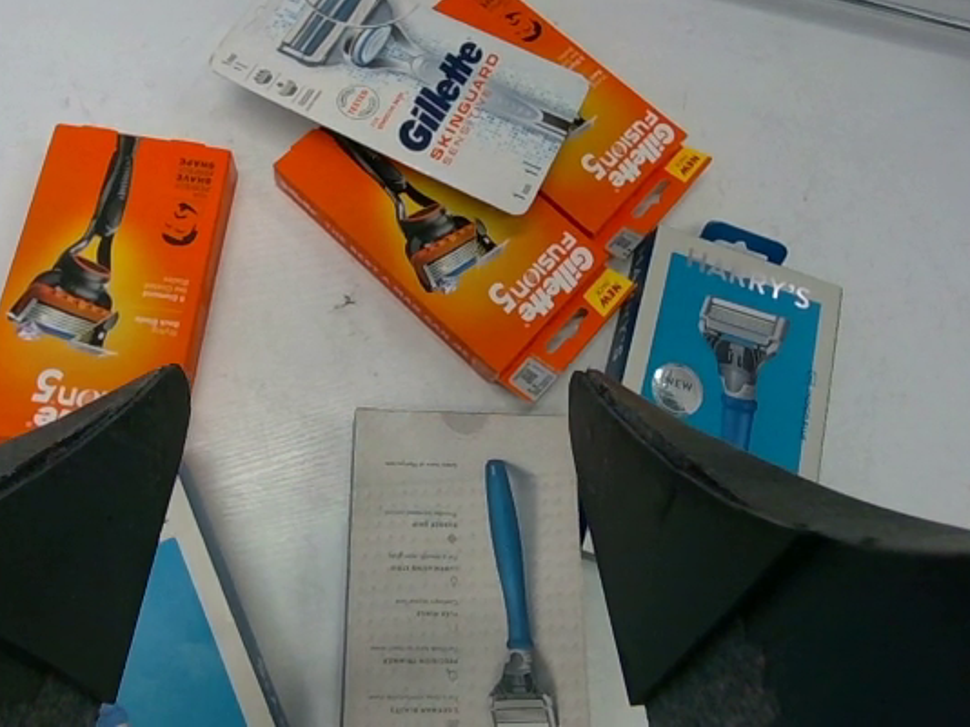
> Distance of the blue pack at (182, 655) from the gripper fingertips? Measure in mm. Leave out the unit.
221
> In the left-right direction, how far is the grey pack at (464, 582) from the fingers? Measure in mm.
right 32
> How far away along the pointing direction is the white Gillette SkinGuard pack at (400, 82) from the gripper fingertips? Measure in mm. Leave out the unit.
272
> How far ahead of your fingertips is the grey pack at (464, 582), counting only the way the gripper faces? Measure in mm. Leave out the unit.
28
